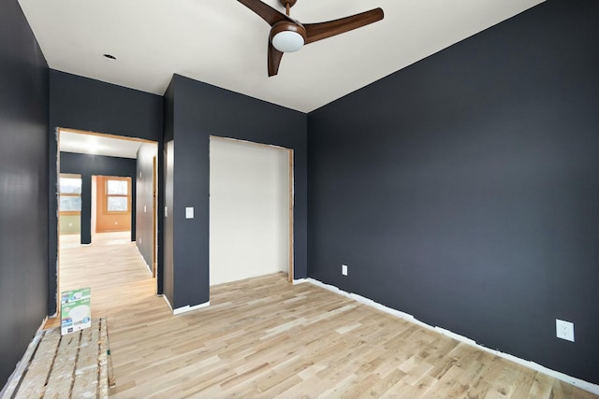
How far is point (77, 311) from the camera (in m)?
1.747
